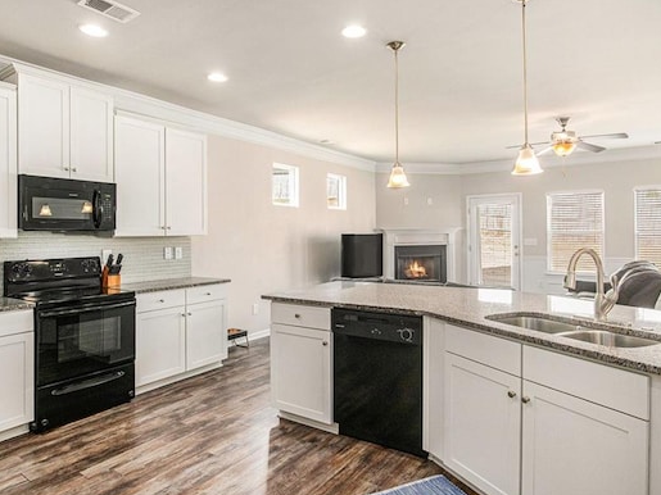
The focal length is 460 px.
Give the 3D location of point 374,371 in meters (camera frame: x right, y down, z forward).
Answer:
(0.26, 0.76, 2.81)

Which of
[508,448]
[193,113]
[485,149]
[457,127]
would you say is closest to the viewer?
[508,448]

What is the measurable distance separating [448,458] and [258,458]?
1.10 meters

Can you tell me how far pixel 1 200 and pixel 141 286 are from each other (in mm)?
1242

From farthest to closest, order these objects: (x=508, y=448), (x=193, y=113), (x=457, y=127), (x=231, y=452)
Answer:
(x=457, y=127)
(x=193, y=113)
(x=231, y=452)
(x=508, y=448)

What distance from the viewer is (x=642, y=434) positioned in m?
1.62

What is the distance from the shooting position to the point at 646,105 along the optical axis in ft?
15.7

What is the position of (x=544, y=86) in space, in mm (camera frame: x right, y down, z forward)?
(1883, -1421, 4152)

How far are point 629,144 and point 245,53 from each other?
6130 mm

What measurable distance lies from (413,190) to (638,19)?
562 centimetres

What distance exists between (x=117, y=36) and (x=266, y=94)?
4.92 feet

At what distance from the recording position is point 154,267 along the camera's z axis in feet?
14.3

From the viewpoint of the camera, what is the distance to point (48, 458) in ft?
8.63

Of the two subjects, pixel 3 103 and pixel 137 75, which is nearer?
pixel 3 103

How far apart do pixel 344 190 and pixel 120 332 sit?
15.8 ft

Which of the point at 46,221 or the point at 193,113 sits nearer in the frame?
the point at 46,221

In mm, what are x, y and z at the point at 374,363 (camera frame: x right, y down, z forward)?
(263, 712, 2812)

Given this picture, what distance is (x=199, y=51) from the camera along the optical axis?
3.21 meters

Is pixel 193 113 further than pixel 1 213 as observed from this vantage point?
Yes

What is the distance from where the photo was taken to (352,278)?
7.11m

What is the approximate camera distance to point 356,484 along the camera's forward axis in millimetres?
2451

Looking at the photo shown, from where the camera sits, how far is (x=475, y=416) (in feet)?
7.54

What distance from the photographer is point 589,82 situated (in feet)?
13.3
